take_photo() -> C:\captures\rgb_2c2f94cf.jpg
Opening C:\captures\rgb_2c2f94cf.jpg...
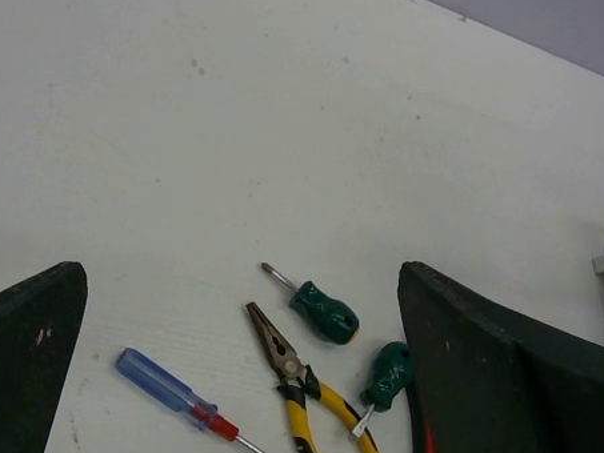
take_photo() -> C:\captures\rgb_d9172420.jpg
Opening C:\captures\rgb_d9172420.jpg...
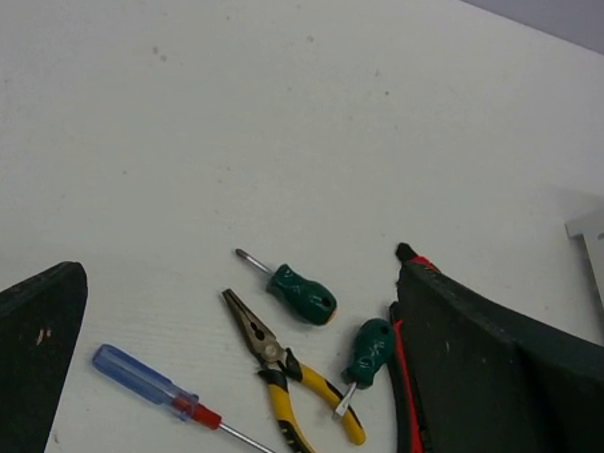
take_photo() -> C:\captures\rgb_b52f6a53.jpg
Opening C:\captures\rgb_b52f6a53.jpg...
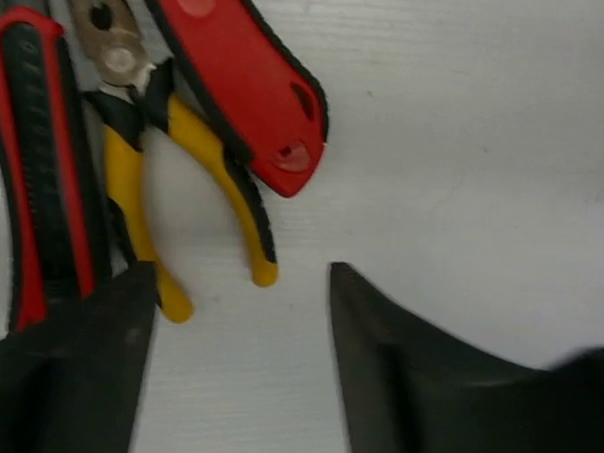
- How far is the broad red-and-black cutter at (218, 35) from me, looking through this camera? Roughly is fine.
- 0.17 meters.
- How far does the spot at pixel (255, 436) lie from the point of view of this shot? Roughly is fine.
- 0.25 meters.
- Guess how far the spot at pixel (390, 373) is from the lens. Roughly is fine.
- 0.08 meters.
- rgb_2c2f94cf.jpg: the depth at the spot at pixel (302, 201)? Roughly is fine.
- 0.49 meters.
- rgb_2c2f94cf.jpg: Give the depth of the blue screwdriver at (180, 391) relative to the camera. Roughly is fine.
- 0.37 meters.
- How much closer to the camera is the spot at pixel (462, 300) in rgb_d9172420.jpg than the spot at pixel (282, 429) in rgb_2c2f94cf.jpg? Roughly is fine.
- 0.29 meters.
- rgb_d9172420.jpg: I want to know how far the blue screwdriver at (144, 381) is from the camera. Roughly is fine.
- 0.36 meters.
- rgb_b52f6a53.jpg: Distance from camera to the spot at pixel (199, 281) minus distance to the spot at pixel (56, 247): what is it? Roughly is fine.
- 0.03 meters.
